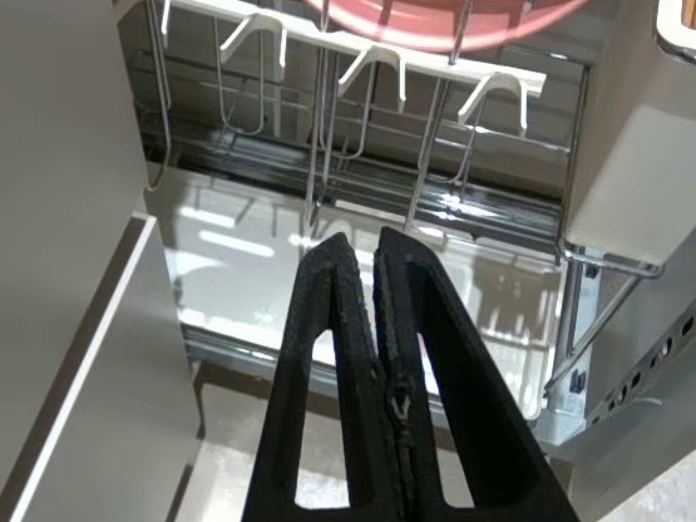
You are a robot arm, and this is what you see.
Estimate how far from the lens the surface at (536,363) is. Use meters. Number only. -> 0.669
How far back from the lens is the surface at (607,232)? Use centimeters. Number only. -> 45.2
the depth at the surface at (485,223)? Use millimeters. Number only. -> 714
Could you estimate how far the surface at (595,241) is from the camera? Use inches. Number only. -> 18.2
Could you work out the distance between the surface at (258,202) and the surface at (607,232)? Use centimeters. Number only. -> 37.1
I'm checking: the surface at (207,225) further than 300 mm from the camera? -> yep
